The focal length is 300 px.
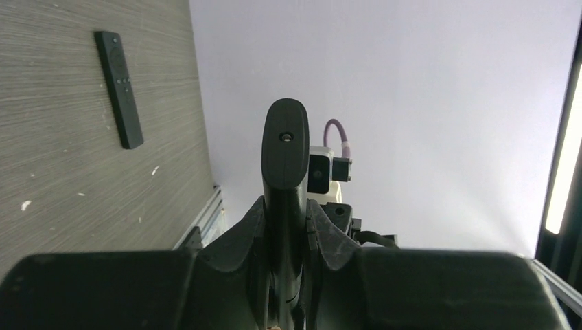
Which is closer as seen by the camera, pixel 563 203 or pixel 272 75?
pixel 272 75

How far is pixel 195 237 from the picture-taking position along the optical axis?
63.0 cm

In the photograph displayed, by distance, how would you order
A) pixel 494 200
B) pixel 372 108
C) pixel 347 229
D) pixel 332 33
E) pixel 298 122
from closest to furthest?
pixel 298 122, pixel 347 229, pixel 332 33, pixel 372 108, pixel 494 200

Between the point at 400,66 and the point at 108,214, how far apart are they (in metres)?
0.696

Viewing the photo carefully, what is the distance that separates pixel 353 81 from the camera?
751 mm

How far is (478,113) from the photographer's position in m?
0.768

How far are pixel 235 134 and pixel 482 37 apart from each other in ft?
2.158

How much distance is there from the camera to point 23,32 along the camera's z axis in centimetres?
26.6

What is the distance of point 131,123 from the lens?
408 mm

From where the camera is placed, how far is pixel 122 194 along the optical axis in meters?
0.400

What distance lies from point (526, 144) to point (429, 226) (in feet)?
1.107

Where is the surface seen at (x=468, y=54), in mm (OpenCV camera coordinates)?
(438, -274, 725)

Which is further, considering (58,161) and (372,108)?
(372,108)

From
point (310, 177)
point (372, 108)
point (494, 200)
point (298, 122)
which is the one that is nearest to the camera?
point (298, 122)

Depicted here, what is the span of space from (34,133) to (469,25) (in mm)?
851

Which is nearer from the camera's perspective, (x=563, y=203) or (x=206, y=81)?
(x=206, y=81)

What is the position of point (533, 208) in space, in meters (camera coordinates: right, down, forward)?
(0.703, 0.124, 0.850)

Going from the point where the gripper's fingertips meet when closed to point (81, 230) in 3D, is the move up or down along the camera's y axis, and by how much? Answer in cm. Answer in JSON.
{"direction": "down", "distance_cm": 5.3}

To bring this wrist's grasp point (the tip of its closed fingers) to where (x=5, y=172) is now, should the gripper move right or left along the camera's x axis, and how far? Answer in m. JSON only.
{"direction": "left", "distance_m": 0.235}

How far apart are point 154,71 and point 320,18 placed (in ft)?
1.347

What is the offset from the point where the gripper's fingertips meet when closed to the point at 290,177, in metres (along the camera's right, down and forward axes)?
(0.003, -0.015, -0.059)

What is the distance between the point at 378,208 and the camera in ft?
2.811

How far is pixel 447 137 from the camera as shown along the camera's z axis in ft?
2.592

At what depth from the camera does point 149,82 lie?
485 mm

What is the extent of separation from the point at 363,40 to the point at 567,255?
806 millimetres

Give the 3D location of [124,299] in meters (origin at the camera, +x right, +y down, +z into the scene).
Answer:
(-0.018, 0.014, 0.031)

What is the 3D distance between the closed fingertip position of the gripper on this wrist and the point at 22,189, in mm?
257
